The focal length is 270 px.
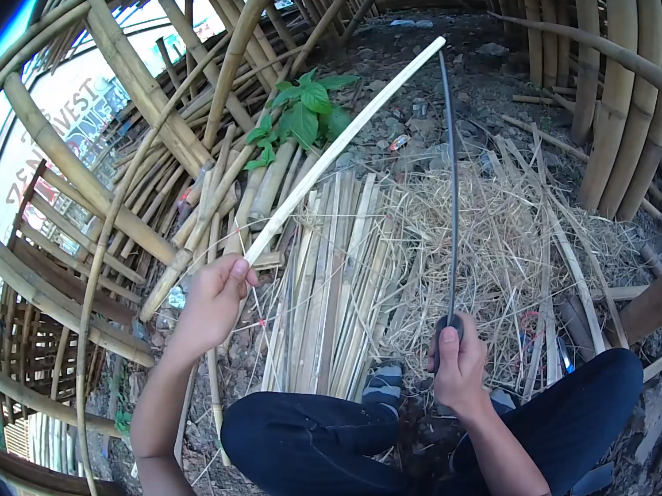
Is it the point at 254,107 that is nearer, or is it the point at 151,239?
the point at 151,239

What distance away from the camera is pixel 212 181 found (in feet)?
3.729

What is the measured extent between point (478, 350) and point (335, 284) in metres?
0.561

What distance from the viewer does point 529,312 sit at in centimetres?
54.8

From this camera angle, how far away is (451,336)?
252 millimetres

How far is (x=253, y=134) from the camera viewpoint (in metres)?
1.188

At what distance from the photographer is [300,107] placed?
41.28 inches

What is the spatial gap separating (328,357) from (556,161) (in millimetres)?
1118

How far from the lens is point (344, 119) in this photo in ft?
3.606

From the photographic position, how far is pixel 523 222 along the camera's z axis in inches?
26.44

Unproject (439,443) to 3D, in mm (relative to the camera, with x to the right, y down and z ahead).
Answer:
(264, 494, 514)

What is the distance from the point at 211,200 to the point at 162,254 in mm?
382

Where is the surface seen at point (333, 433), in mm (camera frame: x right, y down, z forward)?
(-2, 267, 327)

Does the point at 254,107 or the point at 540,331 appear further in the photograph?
the point at 254,107

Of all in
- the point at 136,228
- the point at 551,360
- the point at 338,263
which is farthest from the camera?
the point at 136,228

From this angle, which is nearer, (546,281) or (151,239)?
(546,281)

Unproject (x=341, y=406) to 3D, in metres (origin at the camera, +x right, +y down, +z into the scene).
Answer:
(0.013, 0.285, 0.432)

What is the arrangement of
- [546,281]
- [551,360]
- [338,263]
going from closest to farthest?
[551,360], [546,281], [338,263]

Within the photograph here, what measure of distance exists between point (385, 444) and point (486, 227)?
64.5cm

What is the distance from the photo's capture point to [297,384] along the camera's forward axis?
0.679 metres

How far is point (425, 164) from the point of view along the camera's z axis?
39.47 inches

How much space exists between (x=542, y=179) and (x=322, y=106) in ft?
2.851

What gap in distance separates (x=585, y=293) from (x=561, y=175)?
556 millimetres
